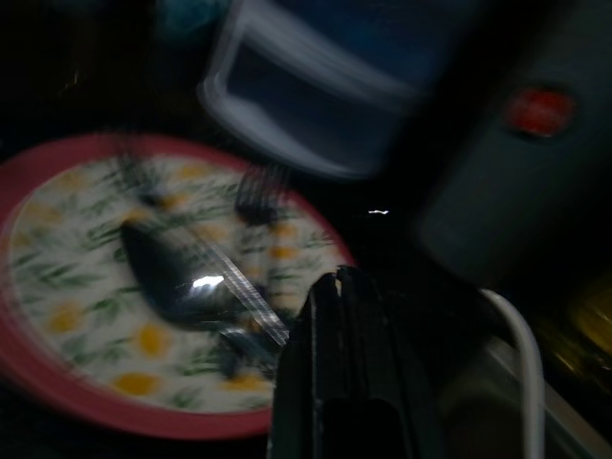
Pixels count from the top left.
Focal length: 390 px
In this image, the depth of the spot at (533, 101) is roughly 32.5 centimetres.
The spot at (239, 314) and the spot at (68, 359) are 7.4 centimetres apart.
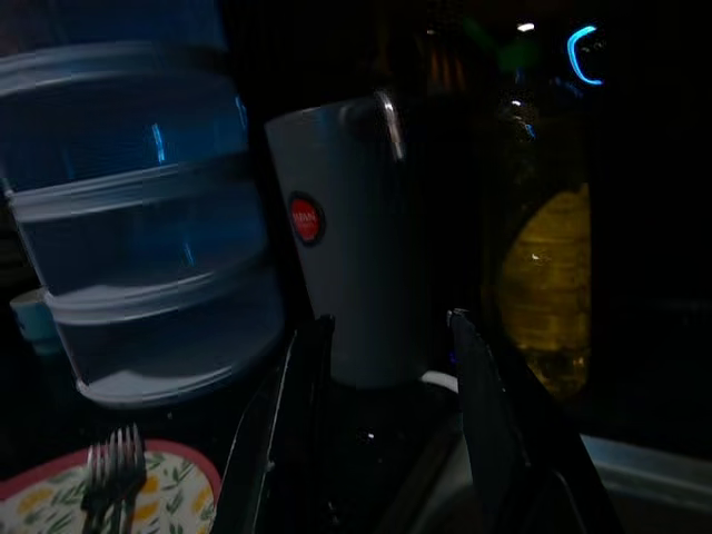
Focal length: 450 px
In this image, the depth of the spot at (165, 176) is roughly 40.3 centimetres.
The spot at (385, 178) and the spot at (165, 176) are 20.1 centimetres apart.
